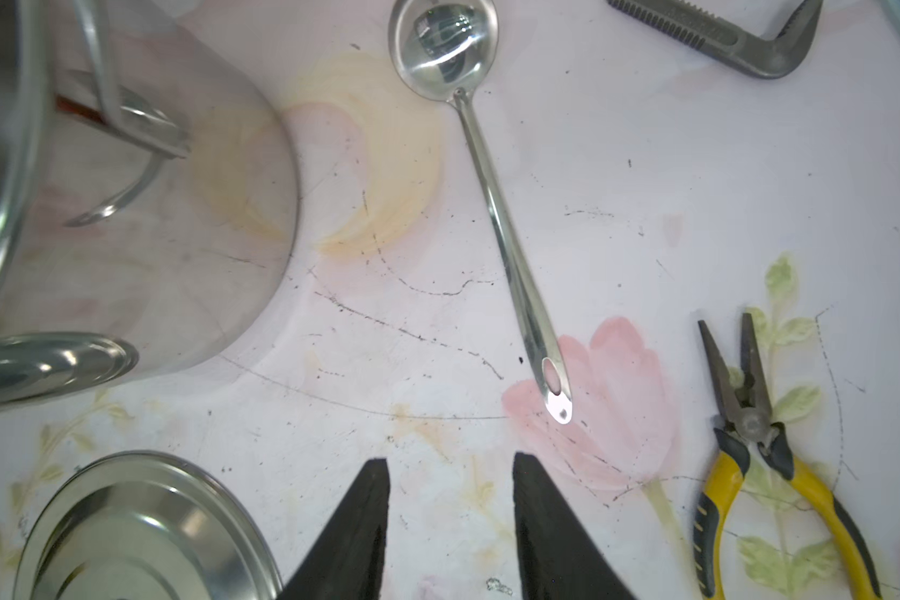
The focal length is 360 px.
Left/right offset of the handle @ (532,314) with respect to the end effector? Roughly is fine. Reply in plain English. The lateral offset of the handle @ (532,314) from the gripper fingertips is 6 cm to the right.
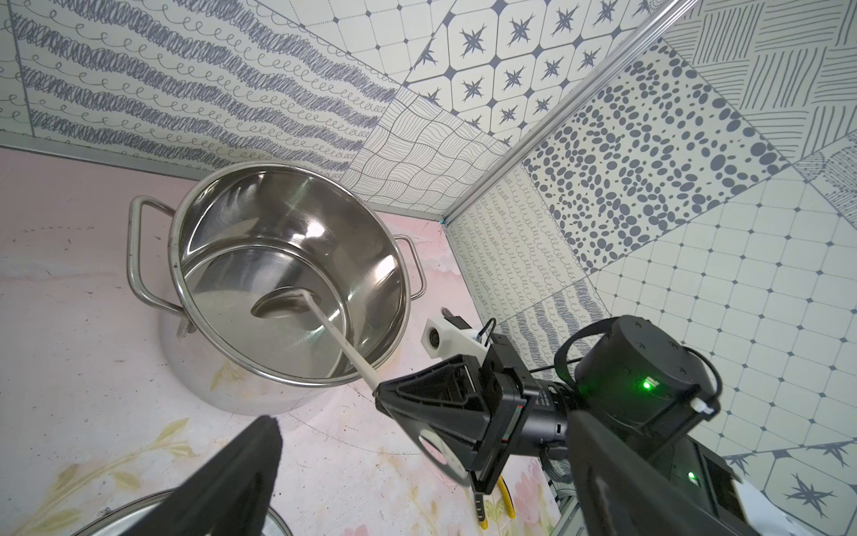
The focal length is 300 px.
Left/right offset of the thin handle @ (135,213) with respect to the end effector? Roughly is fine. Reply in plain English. The lateral offset of the thin handle @ (135,213) from the gripper fingertips is 23 cm to the left.
